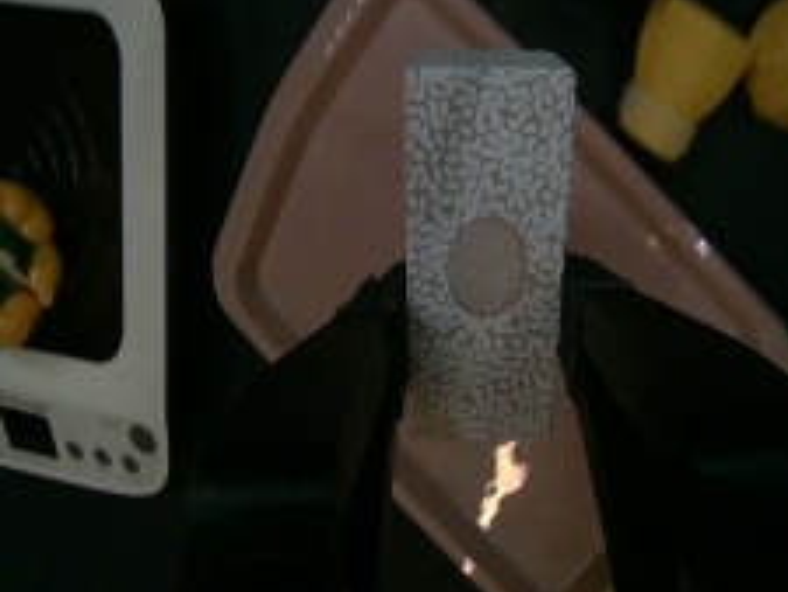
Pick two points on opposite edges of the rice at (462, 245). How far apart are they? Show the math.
Real size ~ 3.4 cm
Endpoints: (408, 245), (562, 245)
Size in pixels = 562 - 408 = 154 px
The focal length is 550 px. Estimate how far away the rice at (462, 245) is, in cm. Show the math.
Depth = focal length * real size / size in pixels = 550 * 3.4 / 154 = 12.1 cm
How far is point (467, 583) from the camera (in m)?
0.27
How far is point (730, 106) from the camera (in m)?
0.22
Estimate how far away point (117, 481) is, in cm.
25.9
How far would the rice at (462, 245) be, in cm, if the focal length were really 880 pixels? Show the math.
Depth = focal length * real size / size in pixels = 880 * 3.4 / 154 = 19.4 cm
